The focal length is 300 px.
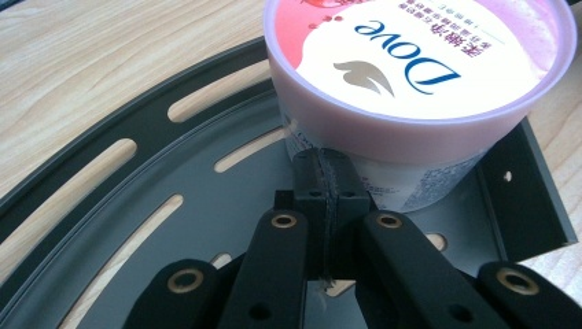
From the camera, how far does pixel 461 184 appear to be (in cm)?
14.0

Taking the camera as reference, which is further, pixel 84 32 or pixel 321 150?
pixel 84 32

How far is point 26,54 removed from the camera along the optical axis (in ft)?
0.710

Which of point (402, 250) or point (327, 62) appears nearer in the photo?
point (402, 250)

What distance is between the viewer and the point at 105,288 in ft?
0.423

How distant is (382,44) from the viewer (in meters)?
0.091

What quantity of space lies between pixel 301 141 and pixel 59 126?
0.163 metres

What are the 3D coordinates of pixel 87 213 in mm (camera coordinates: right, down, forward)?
(-98, 23, 142)

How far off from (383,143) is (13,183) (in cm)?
19.6

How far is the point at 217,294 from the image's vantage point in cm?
5.7

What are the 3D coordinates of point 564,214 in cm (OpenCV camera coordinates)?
(8.8, 1.6, 9.5)

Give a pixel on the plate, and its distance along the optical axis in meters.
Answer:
[170, 211], 0.146 meters

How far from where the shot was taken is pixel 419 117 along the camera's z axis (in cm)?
7.8

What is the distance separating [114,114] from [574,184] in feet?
0.700

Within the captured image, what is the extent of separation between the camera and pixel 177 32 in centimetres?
21.6

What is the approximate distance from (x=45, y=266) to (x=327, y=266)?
0.133 m

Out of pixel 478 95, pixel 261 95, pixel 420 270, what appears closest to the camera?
pixel 420 270

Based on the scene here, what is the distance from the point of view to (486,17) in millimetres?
94

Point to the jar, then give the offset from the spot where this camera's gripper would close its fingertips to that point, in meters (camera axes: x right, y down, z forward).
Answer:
(417,76), offset (0.026, -0.033, -0.029)
